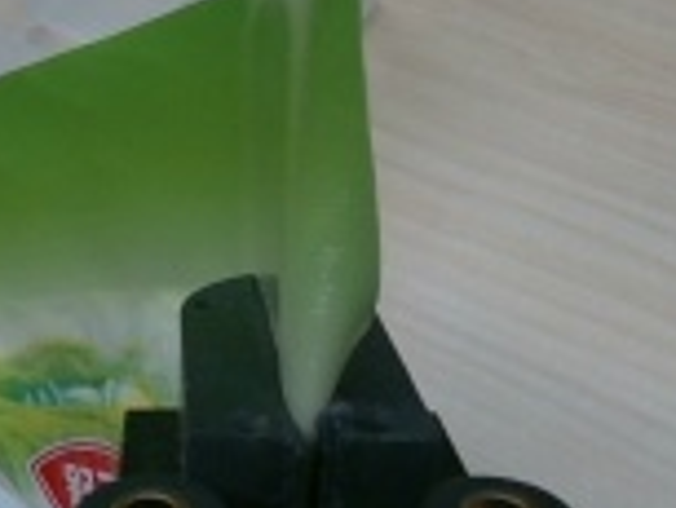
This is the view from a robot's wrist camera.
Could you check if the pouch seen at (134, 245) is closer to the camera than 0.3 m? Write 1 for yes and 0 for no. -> 1
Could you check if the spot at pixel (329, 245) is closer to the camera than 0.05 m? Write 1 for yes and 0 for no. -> 0
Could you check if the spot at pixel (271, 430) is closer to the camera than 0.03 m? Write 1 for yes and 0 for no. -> 0
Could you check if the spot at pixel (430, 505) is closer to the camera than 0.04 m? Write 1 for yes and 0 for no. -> 0
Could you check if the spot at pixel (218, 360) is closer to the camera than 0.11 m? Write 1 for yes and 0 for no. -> 1
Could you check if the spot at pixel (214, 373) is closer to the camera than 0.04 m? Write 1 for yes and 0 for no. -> 0
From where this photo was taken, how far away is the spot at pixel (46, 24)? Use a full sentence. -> The distance from the camera to the spot at pixel (46, 24) comes out to 0.394 m.
